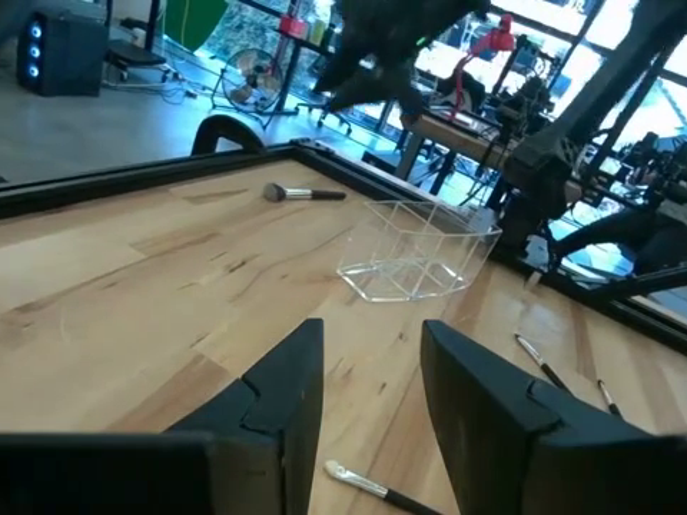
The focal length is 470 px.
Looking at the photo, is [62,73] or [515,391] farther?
[62,73]

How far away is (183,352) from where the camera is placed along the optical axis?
31.0 cm

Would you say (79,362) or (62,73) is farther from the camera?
(62,73)

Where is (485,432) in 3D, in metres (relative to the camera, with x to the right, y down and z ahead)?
(0.023, 0.028, 0.073)

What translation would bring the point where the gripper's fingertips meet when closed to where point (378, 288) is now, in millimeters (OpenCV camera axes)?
(29, 12, 381)

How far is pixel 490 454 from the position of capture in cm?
7.2

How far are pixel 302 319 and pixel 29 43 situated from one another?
345.6 centimetres

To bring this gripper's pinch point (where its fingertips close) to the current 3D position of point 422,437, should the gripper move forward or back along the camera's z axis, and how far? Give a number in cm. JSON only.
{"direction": "forward", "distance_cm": 21.3}

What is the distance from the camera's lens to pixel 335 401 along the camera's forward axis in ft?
1.059

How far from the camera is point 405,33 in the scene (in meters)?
0.508

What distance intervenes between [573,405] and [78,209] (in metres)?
0.448

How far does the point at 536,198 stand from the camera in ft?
2.121

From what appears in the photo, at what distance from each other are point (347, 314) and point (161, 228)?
0.641ft

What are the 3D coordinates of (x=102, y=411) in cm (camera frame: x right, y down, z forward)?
(-13.3, 8.5, 25.0)

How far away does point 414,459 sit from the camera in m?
0.301

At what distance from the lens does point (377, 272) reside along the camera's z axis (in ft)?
1.701

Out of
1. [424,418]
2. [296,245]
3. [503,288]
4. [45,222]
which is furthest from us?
[503,288]

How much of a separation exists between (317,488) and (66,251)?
26.4 cm

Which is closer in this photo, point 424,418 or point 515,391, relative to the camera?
point 515,391

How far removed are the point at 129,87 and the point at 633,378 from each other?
4135 millimetres

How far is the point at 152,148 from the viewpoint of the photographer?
282.6cm

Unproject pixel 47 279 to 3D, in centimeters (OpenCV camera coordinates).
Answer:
(-21.1, 1.6, 32.4)

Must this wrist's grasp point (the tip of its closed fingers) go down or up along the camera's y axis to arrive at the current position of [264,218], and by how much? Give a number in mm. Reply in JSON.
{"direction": "up", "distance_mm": 66}

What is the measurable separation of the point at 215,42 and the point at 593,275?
15.425ft

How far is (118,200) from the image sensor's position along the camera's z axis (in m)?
0.454

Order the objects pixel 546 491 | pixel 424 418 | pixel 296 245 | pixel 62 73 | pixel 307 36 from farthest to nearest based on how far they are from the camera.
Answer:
pixel 307 36
pixel 62 73
pixel 296 245
pixel 424 418
pixel 546 491

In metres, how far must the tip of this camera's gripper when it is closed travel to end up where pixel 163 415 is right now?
0.201
